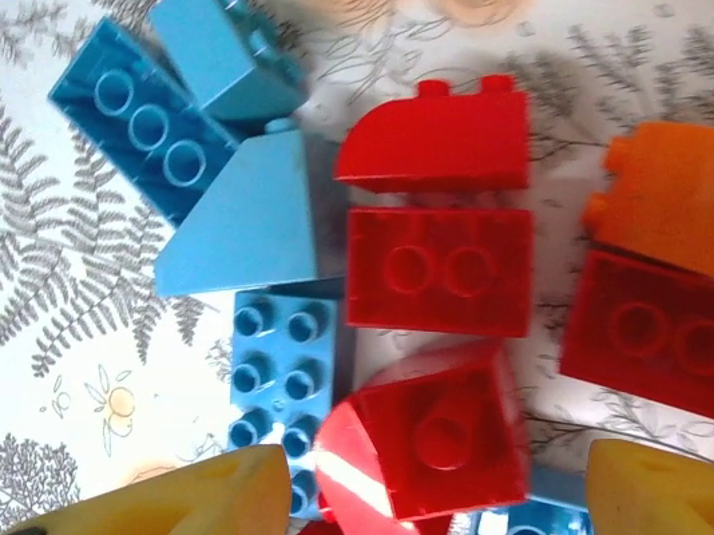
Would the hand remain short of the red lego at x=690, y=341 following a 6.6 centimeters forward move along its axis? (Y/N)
N
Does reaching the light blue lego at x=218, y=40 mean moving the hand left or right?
Left, no doubt.
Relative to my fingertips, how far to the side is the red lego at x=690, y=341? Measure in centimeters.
Best guess: 6 centimeters to the right.
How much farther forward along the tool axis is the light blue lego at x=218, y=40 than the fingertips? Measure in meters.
Approximately 0.08 meters.
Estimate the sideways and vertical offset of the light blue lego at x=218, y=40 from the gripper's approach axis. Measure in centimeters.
The gripper should go 6 centimeters to the left and 7 centimeters up.
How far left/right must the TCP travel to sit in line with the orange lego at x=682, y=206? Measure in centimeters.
About 6 centimeters to the right, I think.
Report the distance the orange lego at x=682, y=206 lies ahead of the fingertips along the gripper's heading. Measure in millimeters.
43 millimeters in the pointing direction.
